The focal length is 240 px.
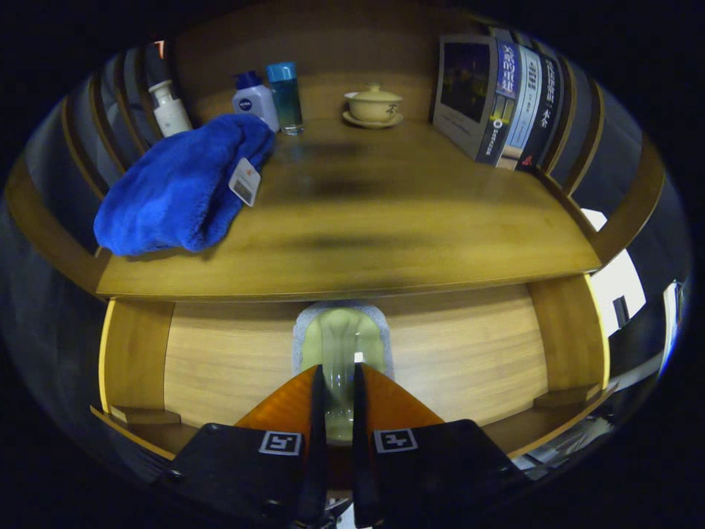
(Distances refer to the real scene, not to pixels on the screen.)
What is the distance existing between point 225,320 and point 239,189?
0.183 meters

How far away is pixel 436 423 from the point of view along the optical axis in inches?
2.78

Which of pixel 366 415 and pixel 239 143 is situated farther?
pixel 239 143

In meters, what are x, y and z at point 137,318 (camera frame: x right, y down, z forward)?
(-0.251, 0.069, 0.190)

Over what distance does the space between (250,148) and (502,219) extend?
26.1cm

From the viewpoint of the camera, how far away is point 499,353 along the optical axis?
23.7 cm

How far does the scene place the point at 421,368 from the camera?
23.2cm

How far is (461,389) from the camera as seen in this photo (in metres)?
0.215

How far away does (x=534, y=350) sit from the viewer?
234 millimetres

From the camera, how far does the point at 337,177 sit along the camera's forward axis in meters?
0.233

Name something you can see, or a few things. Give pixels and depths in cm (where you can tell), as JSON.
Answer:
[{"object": "white pump bottle", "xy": [170, 110]}, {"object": "blue cap", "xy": [249, 79]}, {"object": "saucer", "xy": [373, 123], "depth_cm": 30.0}, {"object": "blue-capped clear bottle", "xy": [286, 95]}, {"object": "drawer", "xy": [472, 361], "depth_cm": 23.5}, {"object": "wooden countertop", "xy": [421, 234], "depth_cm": 18.4}]

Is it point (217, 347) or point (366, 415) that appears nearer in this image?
point (366, 415)

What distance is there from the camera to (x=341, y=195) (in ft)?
0.703

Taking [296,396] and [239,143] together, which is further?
[239,143]

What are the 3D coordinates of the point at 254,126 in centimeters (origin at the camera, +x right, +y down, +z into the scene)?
(-9.9, -16.7, 19.7)

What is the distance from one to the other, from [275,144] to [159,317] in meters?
0.319

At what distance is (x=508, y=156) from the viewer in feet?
0.786

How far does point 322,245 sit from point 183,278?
4.70 inches
